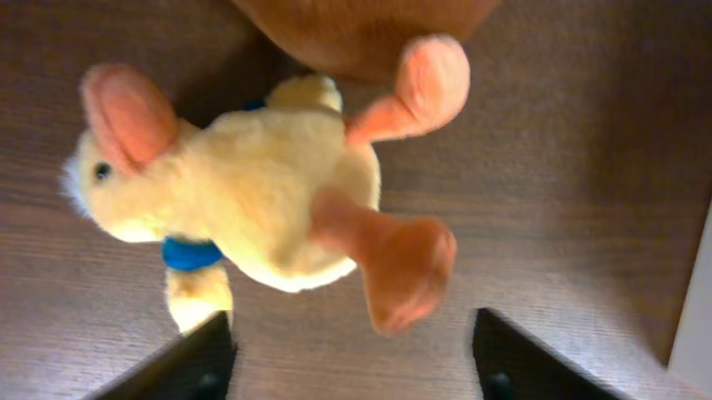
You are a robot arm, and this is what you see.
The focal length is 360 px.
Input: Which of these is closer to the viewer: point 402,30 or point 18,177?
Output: Point 402,30
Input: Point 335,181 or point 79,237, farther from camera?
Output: Point 79,237
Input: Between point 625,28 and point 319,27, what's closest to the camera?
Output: Point 319,27
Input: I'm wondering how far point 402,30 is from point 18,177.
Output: 7.4 in
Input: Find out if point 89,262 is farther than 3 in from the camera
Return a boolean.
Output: True
